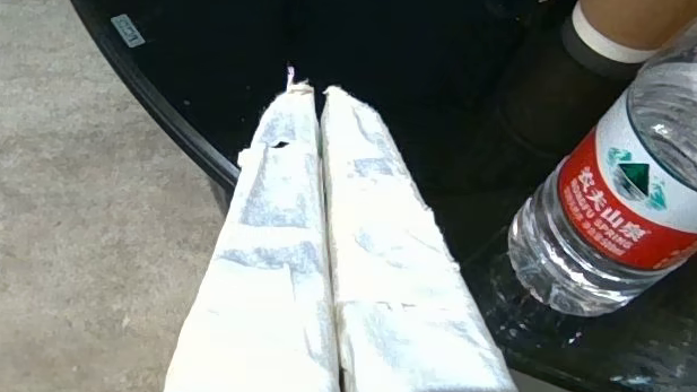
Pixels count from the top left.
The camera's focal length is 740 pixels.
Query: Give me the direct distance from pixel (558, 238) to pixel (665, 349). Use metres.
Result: 0.093
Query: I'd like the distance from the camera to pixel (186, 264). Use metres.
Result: 0.808
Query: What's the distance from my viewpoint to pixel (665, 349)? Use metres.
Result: 0.387
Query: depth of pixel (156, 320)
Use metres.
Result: 0.770
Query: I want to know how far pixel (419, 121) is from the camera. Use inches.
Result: 16.9
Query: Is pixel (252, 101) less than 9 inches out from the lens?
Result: no
